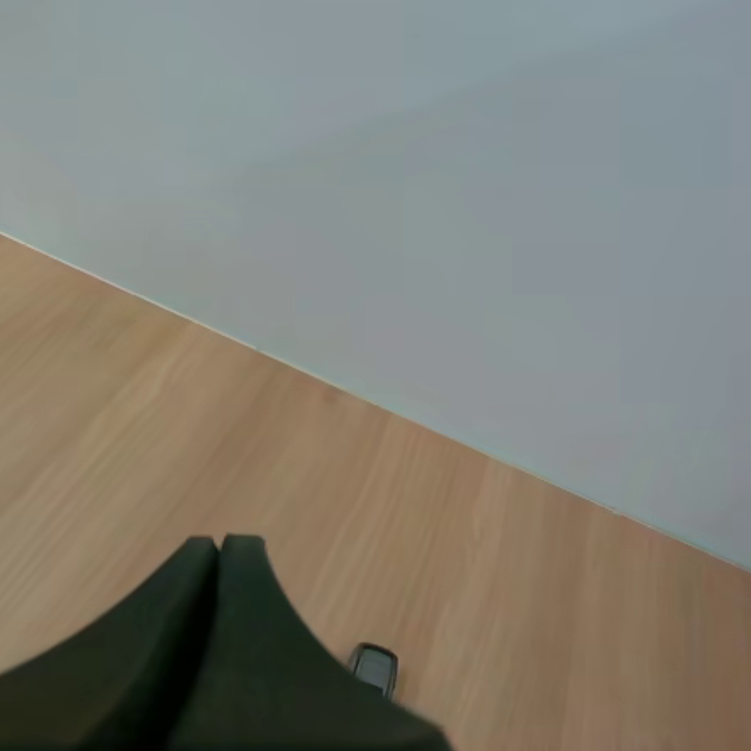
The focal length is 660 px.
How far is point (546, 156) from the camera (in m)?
0.36
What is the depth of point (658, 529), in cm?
48.9
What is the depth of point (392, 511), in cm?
45.7
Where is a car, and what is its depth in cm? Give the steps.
Location: (375, 665)
Opposite edges: (354, 651), (395, 679)
Size in the image = √((395 - 354)² + (679 - 651)²) = 50 px
Actual size ≈ 2.6 cm
Distance = focal length · actual size / size in the image = 660 · 2.6 / 50 = 34.3 cm
